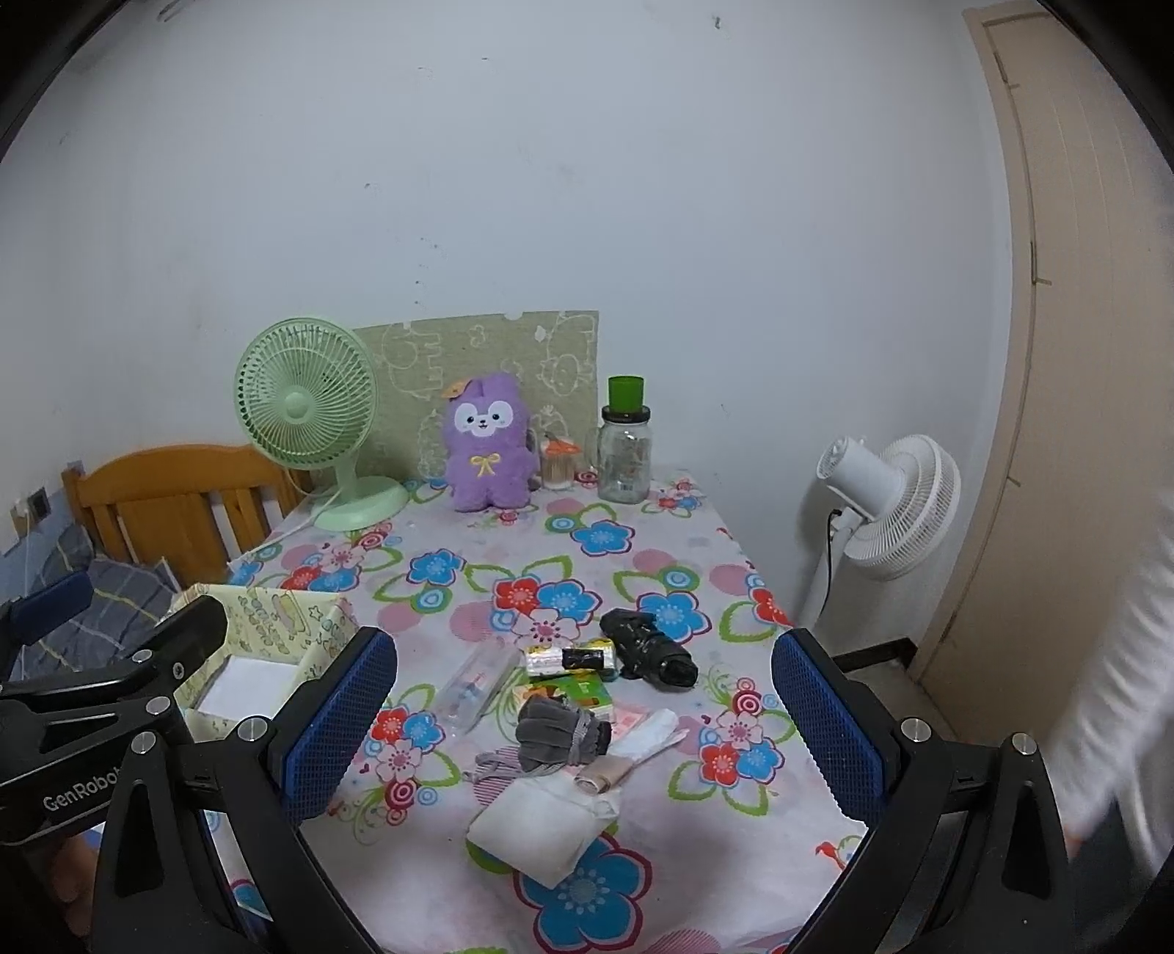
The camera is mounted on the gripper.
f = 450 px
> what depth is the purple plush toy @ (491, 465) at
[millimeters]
655 mm.
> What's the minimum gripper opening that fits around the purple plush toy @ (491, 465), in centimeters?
12.3 cm.
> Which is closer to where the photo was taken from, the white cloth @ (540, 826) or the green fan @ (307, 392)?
The white cloth.
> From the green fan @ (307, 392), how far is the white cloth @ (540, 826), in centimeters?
53.9 cm.
